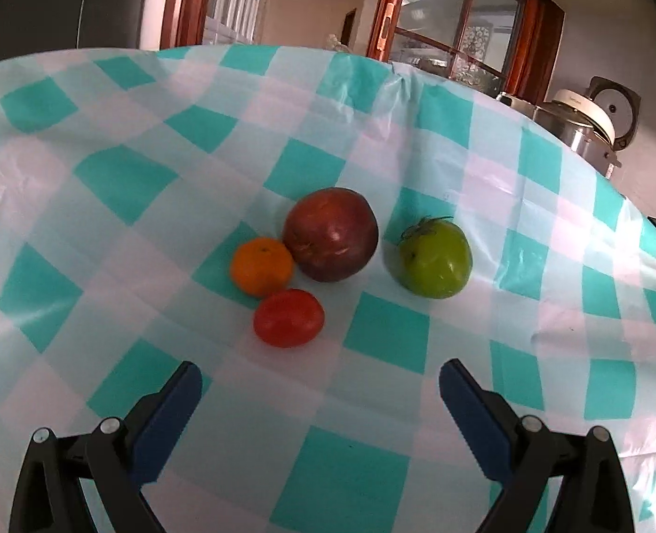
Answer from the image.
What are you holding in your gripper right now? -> Nothing
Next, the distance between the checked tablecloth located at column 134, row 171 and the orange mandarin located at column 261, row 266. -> approximately 4.5 in
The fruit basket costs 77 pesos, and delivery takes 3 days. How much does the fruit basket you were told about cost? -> 77 pesos
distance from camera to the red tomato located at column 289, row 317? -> approximately 6.4 in
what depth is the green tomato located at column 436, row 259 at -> approximately 8.0 in
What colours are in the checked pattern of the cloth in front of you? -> Teal, pale blue and white
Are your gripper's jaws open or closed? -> Open
